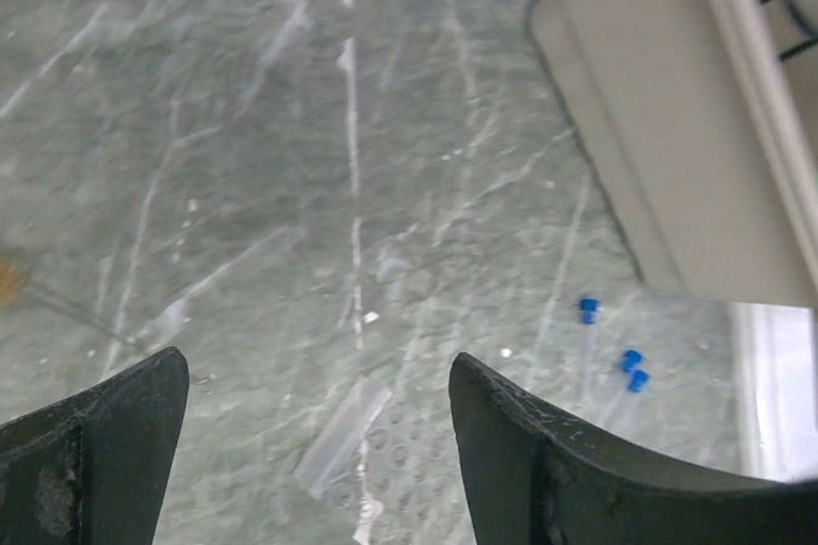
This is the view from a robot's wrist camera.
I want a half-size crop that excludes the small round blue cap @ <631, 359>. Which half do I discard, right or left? right
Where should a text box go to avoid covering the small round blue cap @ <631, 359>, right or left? left
